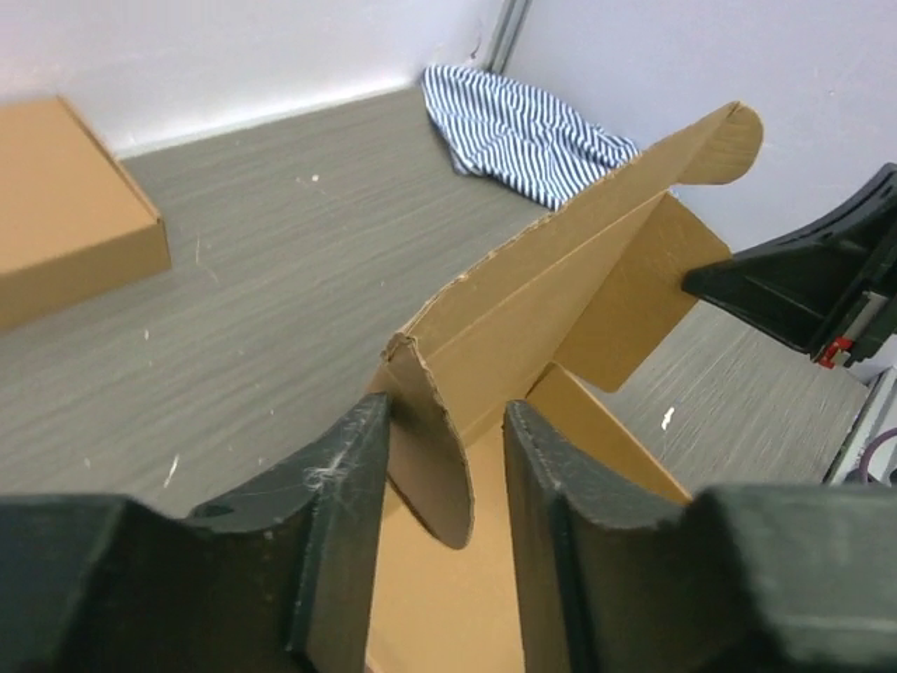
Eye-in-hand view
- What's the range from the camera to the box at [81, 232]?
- 0.418 m
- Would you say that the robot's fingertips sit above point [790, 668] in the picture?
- yes
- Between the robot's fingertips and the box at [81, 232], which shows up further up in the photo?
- the box at [81, 232]
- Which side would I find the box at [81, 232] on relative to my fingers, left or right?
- left
